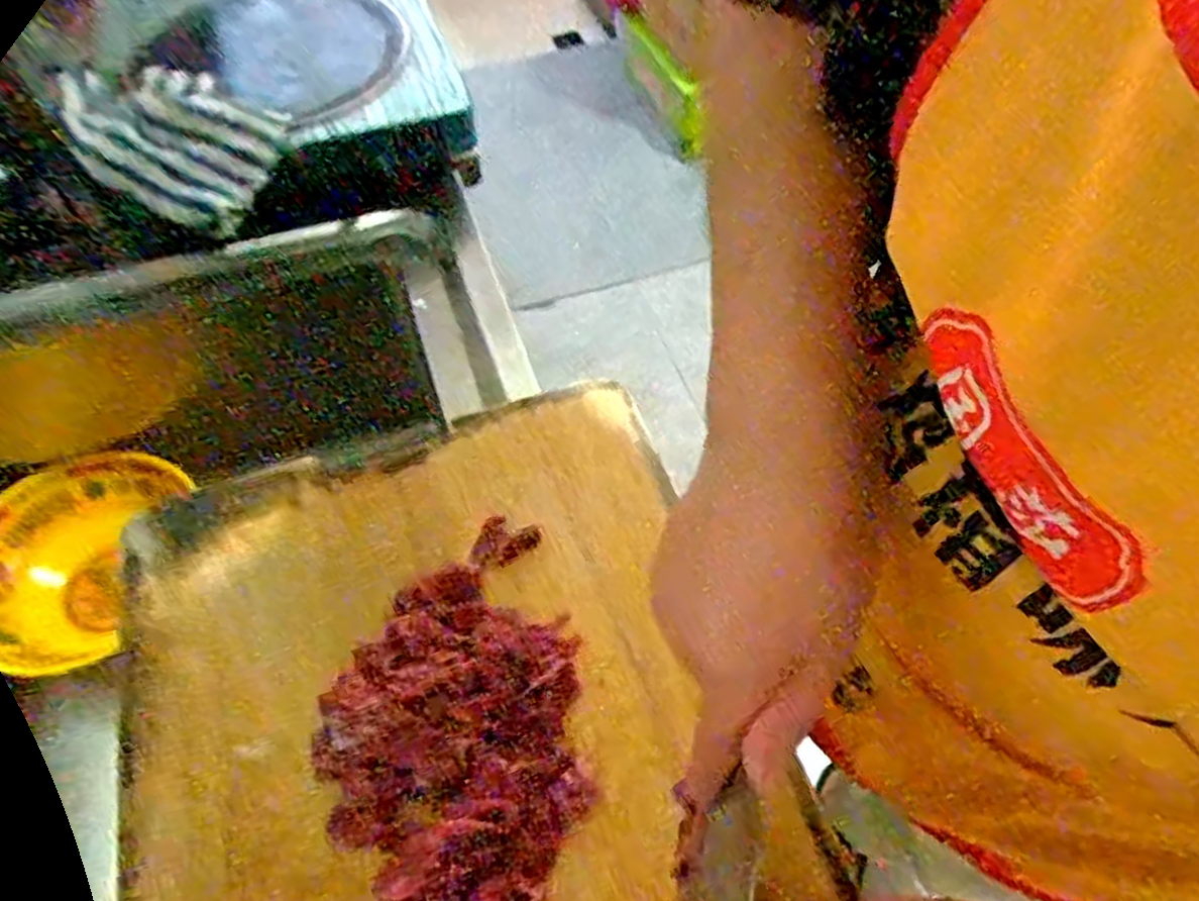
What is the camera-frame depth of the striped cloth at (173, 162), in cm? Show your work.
Edge pixels: (57, 74), (266, 186)
Actual size across the line of sight ≈ 16.8 cm
Size in the image = √((266 − 57)² + (186 − 74)²) = 237 px
Focal length ≈ 790 px
Depth = focal length × actual size / size in the image = 790 × 16.8 / 237 = 56.0 cm
